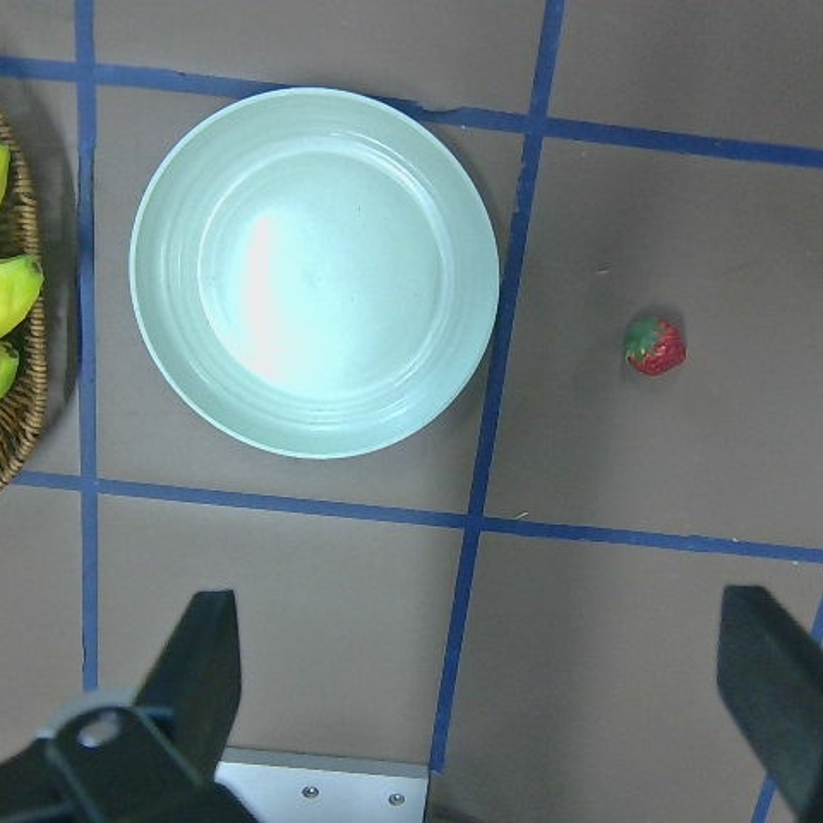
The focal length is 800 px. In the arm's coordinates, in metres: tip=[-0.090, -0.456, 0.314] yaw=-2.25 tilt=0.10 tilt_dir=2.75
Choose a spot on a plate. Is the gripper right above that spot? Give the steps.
Plate: at (312, 258)
Going straight down, the gripper lands at: (436, 319)
Offset right in the picture ≈ -0.067 m
Offset up in the picture ≈ 0.034 m
Picture right, in the arm's axes = (cos(yaw), sin(yaw)) = (cos(-2.25), sin(-2.25)) = (-0.628, -0.778)
Picture up, in the arm's axes = (-sin(yaw), cos(yaw)) = (0.778, -0.628)
Move = offset right × picture right + offset up × picture up = -0.067 × (-0.628, -0.778) + 0.034 × (0.778, -0.628) = (0.069, 0.031) m
Goal = tip + move = (-0.090, -0.456) + (0.069, 0.031) = (-0.021, -0.425) m
Length of the move = √(0.069² + 0.031²) = 0.076 m
Lined up (within 0.02 m)? 0.076 ≥ 0.02, so no
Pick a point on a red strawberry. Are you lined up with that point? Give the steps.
Red strawberry: at (652, 343)
Going straight down, the gripper lands at: (436, 319)
Offset right in the picture ≈ 0.117 m
Offset up in the picture ≈ -0.013 m
Picture right, in the arm's axes = (cos(yaw), sin(yaw)) = (cos(-2.25), sin(-2.25)) = (-0.628, -0.778)
Picture up, in the arm's axes = (-sin(yaw), cos(yaw)) = (0.778, -0.628)
Move = offset right × picture right + offset up × picture up = 0.117 × (-0.628, -0.778) + (-0.013) × (0.778, -0.628) = (-0.084, -0.083) m
Goal = tip + move = (-0.090, -0.456) + (-0.084, -0.083) = (-0.174, -0.539) m
Length of the move = √((-0.084)² + (-0.083)²) = 0.118 m
Lined up (within 0.02 m)? 0.118 ≥ 0.02, so no
